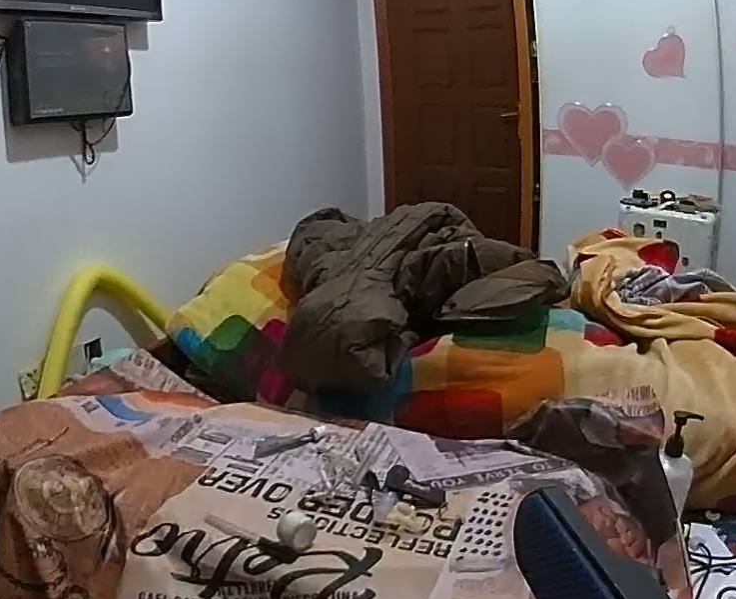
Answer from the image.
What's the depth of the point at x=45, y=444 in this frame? About 72.4 centimeters.
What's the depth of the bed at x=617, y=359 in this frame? About 90.6 centimeters.
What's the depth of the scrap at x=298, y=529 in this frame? About 58.9 centimeters.
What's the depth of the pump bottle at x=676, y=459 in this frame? About 70.2 centimeters.
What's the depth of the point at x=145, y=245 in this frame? About 190.7 centimeters.
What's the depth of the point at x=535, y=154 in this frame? About 244.2 centimeters.
